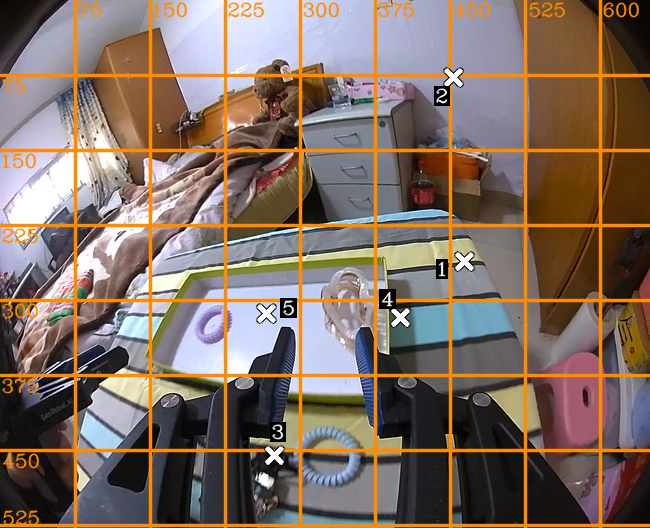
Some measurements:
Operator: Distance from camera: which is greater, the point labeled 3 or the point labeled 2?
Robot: The point labeled 2.
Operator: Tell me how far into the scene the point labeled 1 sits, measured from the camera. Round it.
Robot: 27 cm.
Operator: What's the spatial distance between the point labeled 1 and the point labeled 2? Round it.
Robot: 114 cm.
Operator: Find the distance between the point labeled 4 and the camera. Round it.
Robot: 25 cm.
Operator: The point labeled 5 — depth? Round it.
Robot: 29 cm.
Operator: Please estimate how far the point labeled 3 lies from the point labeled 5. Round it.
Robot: 16 cm.
